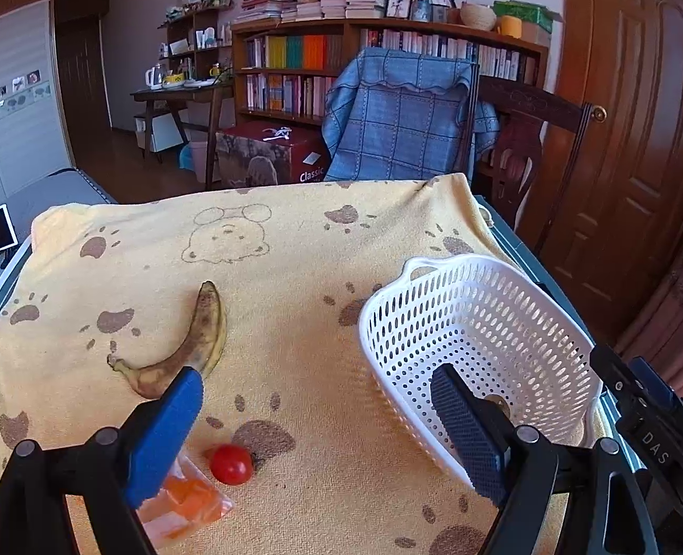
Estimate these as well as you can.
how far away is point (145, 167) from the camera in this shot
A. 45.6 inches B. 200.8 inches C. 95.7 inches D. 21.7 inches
C. 95.7 inches
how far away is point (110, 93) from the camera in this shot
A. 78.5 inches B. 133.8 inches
B. 133.8 inches
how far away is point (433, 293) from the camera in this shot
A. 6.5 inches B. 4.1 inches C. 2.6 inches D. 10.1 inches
D. 10.1 inches
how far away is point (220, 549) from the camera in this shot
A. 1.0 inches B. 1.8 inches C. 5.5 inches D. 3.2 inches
C. 5.5 inches
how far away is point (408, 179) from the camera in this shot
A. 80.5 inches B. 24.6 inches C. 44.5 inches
C. 44.5 inches
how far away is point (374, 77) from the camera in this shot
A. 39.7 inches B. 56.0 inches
A. 39.7 inches
